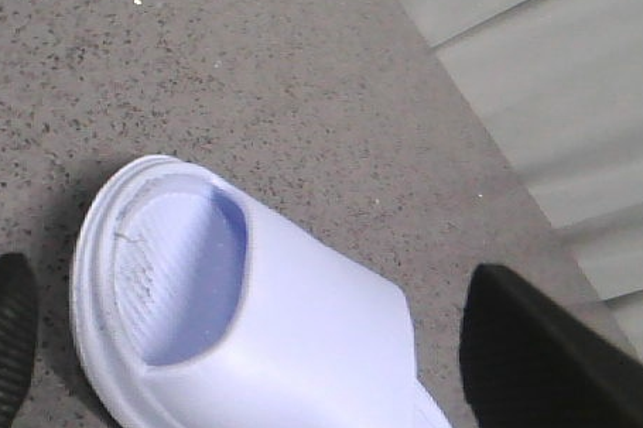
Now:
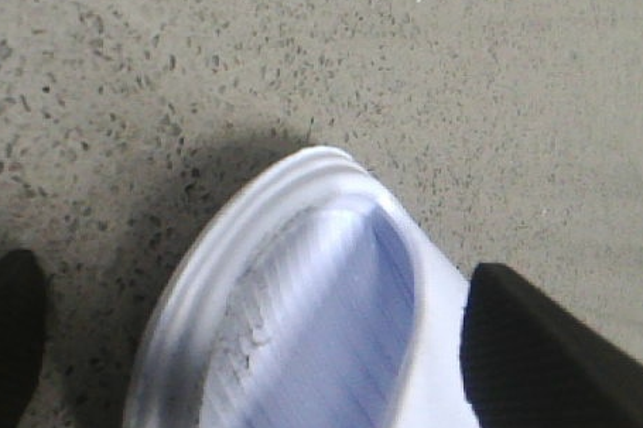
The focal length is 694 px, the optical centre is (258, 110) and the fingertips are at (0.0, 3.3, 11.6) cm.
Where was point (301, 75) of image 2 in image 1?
[141, 125]
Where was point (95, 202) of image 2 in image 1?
[19, 218]
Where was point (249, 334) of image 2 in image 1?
[142, 271]
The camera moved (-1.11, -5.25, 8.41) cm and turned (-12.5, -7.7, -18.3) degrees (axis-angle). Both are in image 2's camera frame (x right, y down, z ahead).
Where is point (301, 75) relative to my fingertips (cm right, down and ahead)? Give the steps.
Same point in image 1: (141, 125)
Lens distortion: small
Without the rotation = (141, 125) rotated by (12.5, 7.7, 18.3) degrees = (258, -48)
Shift in y = -48 - 75 = -123 px
Pixels from centre = -48 - 110 = -158 px
Depth = (focal length * move down - pixels from centre * move ahead) / shift = (694 * (-5.25) - (-158) * 8.41) / (-123) = (-3643.5 - (-1328.78)) / (-123) = -2314.72 / (-123) = 18.8 cm
Right of the camera = (x - centre x) * depth / focal length = (301 - 258) * 18.8 / 694 = 1.2 cm
Down from the camera = (y - centre y) * depth / focal length = (75 - 110) * 18.8 / 694 = -0.9 cm
From the fingertips = (right, down, depth) - fingertips = (1.2, -0.9, 18.8) - (0.0, 3.3, 11.6) = (1.2, -4.2, 7.2) cm
If I closed now, would that point be between the fingertips? no
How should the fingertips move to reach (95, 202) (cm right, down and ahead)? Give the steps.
Same point in image 1: (19, 218)
Lens distortion: small
Without the rotation = (19, 218) rotated by (12.5, 7.7, 18.3) degrees = (121, 4)
Shift in y = 4 - 202 = -198 px
Pixels from centre = 4 - 110 = -106 px
Depth = (focal length * move down - pixels from centre * move ahead) / shift = (694 * (-5.25) - (-106) * 8.41) / (-198) = (-3643.5 - (-891.46)) / (-198) = -2752.04 / (-198) = 13.9 cm
Right of the camera = (x - centre x) * depth / focal length = (95 - 258) * 13.9 / 694 = -3.3 cm
Down from the camera = (y - centre y) * depth / focal length = (202 - 110) * 13.9 / 694 = 1.8 cm
From the fingertips = (right, down, depth) - fingertips = (-3.3, 1.8, 13.9) - (0.0, 3.3, 11.6) = (-3.3, -1.5, 2.3) cm
If I closed now, would that point be between the fingertips? no
